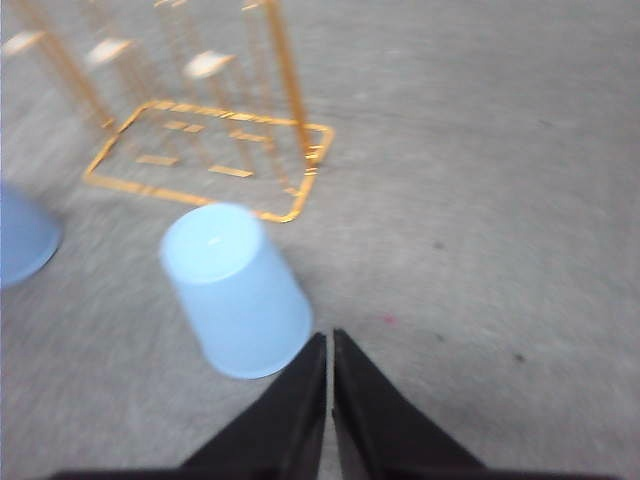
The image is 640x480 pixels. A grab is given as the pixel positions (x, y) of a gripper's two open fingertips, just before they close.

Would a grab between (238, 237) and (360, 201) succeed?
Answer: No

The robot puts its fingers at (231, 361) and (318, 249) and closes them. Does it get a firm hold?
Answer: No

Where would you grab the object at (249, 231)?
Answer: [[166, 312], [292, 247]]

